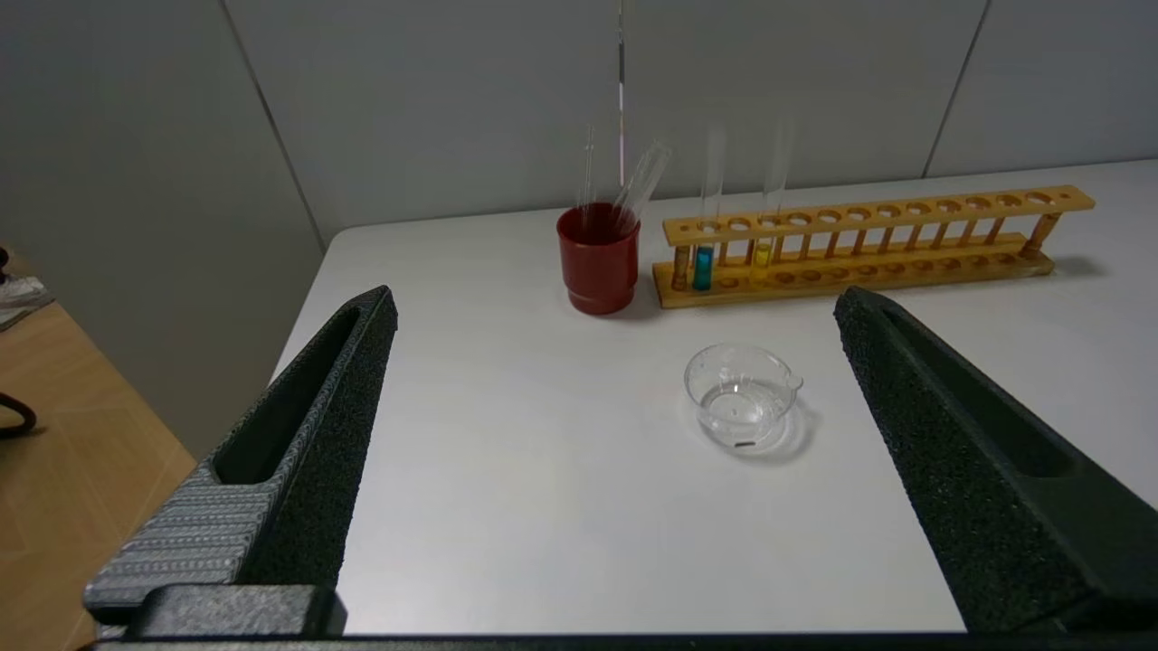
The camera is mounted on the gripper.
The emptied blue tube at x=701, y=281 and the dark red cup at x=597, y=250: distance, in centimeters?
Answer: about 12.0 centimeters
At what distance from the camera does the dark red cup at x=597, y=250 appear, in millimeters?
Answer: about 537 millimeters
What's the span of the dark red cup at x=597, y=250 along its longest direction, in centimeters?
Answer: about 11.2 centimeters
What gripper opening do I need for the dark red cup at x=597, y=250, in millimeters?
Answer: about 73 millimeters
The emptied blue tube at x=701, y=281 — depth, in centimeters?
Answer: about 58.6 centimeters
